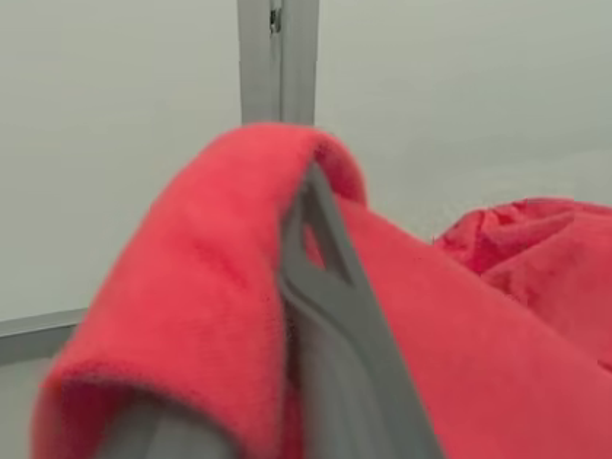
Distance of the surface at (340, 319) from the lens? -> 7.9 cm, roughly.
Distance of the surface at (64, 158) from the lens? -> 69.2 cm, roughly.
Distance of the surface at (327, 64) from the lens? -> 72.8 cm, roughly.
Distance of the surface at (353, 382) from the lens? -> 7.3 cm, roughly.
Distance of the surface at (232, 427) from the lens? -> 7.1 cm, roughly.
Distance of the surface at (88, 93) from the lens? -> 66.3 cm, roughly.
